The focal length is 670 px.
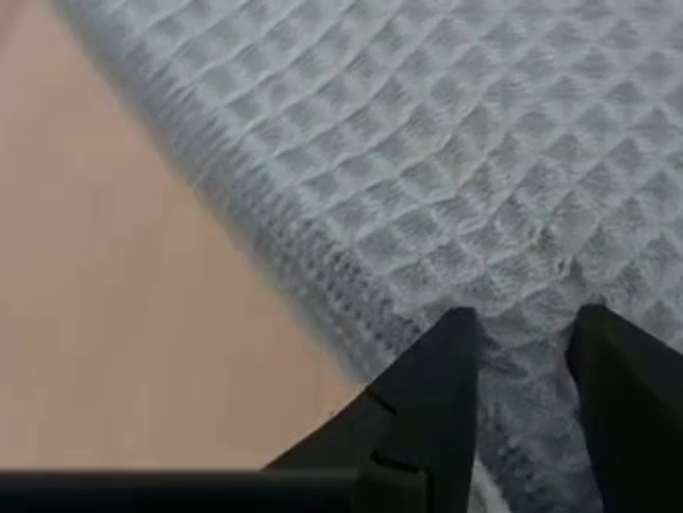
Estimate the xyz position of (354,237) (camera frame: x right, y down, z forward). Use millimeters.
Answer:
(3, -3, 114)

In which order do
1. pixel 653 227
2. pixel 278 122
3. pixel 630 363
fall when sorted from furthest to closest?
pixel 278 122
pixel 653 227
pixel 630 363

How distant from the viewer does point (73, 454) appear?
13.3cm

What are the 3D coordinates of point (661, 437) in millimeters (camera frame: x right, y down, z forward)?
(34, 20, 67)

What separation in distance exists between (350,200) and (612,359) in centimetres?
5.2

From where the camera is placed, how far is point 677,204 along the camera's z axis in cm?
9.9

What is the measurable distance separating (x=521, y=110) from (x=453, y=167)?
0.049 feet

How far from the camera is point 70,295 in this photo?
5.30 inches

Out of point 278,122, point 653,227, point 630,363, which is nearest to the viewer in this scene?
point 630,363

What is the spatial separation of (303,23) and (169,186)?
39mm

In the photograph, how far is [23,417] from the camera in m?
0.14

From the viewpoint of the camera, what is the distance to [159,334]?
0.423ft

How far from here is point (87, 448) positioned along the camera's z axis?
13.2 cm

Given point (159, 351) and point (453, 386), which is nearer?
point (453, 386)

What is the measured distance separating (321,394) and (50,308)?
0.181 feet

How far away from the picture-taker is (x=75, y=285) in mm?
135

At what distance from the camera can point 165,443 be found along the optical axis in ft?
0.42

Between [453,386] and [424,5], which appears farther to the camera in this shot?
[424,5]

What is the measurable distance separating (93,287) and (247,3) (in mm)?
60

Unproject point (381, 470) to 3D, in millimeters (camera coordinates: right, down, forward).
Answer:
(4, 19, 59)

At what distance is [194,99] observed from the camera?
4.99 inches

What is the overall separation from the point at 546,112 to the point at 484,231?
23 mm
